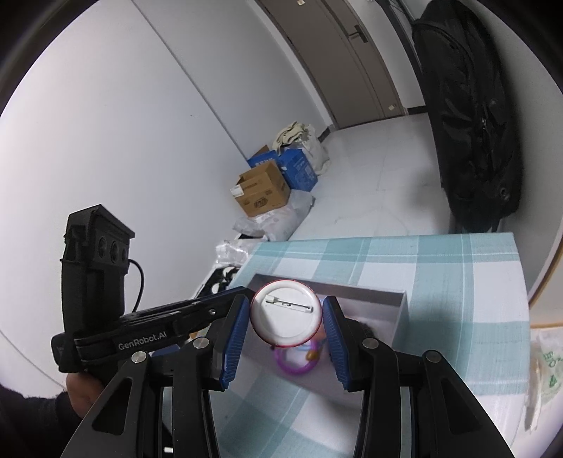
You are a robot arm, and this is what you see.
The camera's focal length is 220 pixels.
Of the two, pixel 287,429 and pixel 272,81, the farther is pixel 272,81.
Between pixel 112,286 and pixel 370,322, the distance is 240 millimeters.
The distance from the camera to pixel 298,420 comes out to 162 millimeters.
As the crow flies, pixel 287,429 to pixel 376,267 is 217 millimeters.
